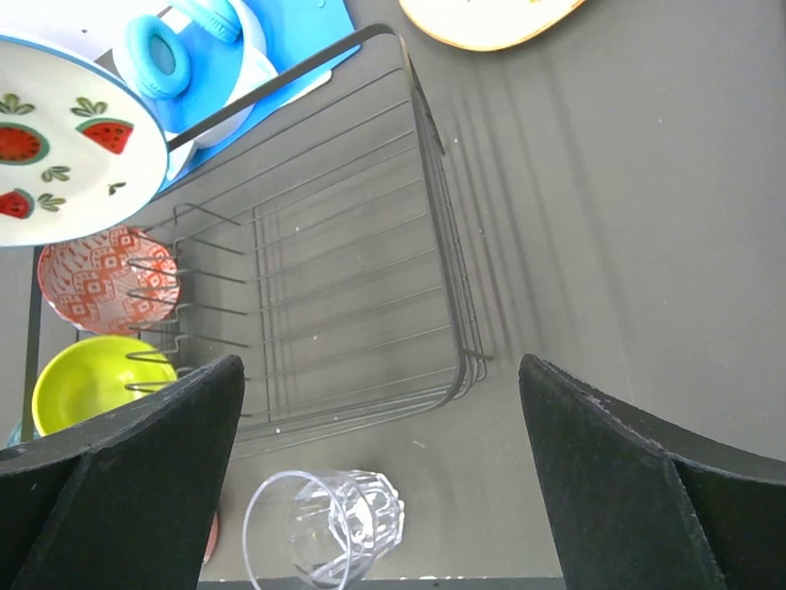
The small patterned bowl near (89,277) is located 17.0 inches from the end effector's fingertips.
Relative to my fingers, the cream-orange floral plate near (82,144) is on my left.
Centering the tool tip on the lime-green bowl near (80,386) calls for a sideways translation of 10.6 inches to the left.
